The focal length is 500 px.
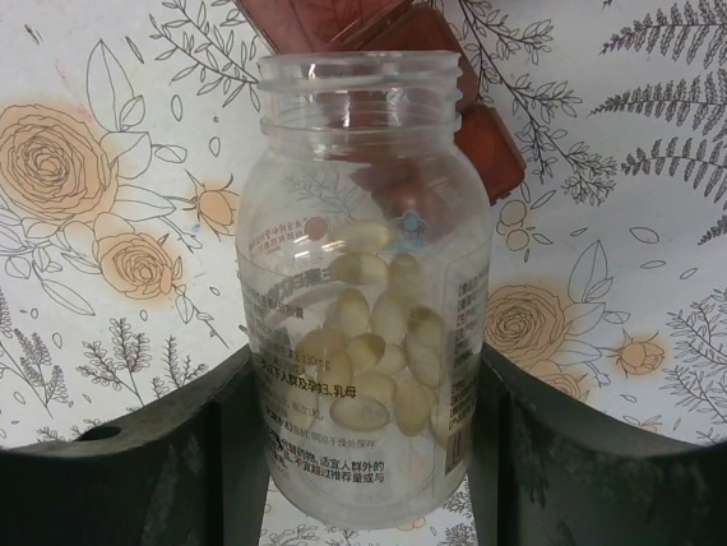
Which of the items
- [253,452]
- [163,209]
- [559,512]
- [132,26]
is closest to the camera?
[559,512]

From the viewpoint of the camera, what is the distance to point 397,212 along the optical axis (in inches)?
3.29

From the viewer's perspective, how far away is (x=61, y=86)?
5.93 inches

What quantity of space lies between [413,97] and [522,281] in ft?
0.39

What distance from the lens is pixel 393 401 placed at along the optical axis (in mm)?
93

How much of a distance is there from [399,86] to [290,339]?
0.155 feet

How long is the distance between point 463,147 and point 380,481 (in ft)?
0.29

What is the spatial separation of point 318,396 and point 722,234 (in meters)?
0.17

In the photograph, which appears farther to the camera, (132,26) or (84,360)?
(84,360)

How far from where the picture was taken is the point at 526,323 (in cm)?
19.3

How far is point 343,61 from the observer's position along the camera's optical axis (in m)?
0.08

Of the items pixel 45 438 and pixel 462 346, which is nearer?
pixel 462 346

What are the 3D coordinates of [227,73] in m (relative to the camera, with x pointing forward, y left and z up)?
(0.150, 0.041, 0.060)

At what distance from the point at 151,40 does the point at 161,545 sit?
0.443 feet

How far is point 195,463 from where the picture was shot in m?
0.08

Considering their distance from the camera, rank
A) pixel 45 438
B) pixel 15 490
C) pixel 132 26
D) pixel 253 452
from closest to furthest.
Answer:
pixel 15 490 < pixel 253 452 < pixel 132 26 < pixel 45 438

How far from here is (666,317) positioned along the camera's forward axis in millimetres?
193

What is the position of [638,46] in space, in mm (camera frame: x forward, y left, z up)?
(148, -83, 68)

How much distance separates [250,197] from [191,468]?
0.152ft

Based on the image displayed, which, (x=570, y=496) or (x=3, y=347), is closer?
(x=570, y=496)

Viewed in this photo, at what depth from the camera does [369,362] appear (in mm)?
89

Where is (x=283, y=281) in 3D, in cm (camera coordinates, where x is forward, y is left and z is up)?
(8.6, 1.4, -0.1)

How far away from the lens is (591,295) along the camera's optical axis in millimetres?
188
